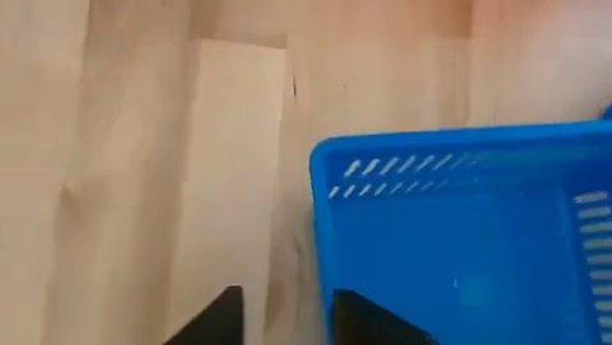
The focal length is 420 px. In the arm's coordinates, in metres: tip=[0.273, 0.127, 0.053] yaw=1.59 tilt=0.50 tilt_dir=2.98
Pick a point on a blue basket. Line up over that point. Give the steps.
Blue basket: pixel (489, 227)
Spot straight below the gripper: (265, 296)
Gap right in the picture ≈ 0.103 m
Gap up in the picture ≈ 0.031 m
Picture right, in the arm's axes = (cos(yaw), sin(yaw)) = (cos(1.59), sin(1.59)) = (-0.019, 1.000)
Picture up, in the arm's axes = (-sin(yaw), cos(yaw)) = (-1.000, -0.019)
Move = gap right × picture right + gap up × picture up = 0.103 × (-0.019, 1.000) + 0.031 × (-1.000, -0.019) = (-0.033, 0.102) m
Target = tip + move = (0.273, 0.127) + (-0.033, 0.102) = (0.240, 0.229) m
Length of the move = √((-0.033)² + 0.102²) = 0.107 m
Lined up already (within 0.02 m)? 0.107 ≥ 0.02, so no
